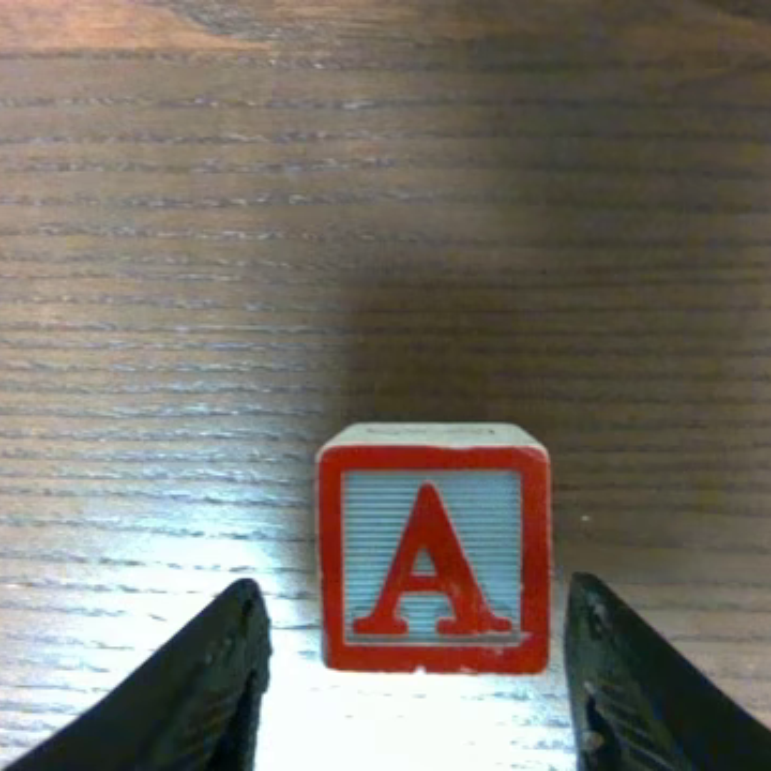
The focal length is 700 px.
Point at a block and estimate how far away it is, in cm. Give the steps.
Pixel: (435, 489)
Opposite edges: (320, 549), (549, 549)
Size in the image = 549 - 320 = 229 px
True size ~ 2.9 cm
Distance from the camera = focal length * true size / size in the image = 700 * 2.9 / 229 = 8.9 cm
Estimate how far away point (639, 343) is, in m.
0.116
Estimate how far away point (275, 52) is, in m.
0.118
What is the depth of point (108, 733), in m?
0.058
